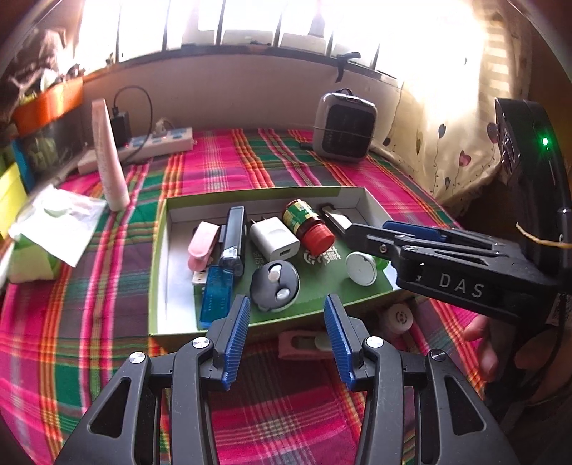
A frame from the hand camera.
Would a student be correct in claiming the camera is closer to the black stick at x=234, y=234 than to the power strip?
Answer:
yes
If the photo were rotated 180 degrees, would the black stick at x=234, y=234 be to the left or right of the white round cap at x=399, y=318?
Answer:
right
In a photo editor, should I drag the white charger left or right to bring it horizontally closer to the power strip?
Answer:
left
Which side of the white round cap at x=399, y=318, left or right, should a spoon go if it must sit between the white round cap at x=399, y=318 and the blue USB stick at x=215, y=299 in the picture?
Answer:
left
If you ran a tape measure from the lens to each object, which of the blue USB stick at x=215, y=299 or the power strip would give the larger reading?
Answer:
the power strip
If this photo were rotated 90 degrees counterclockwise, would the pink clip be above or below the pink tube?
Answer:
above
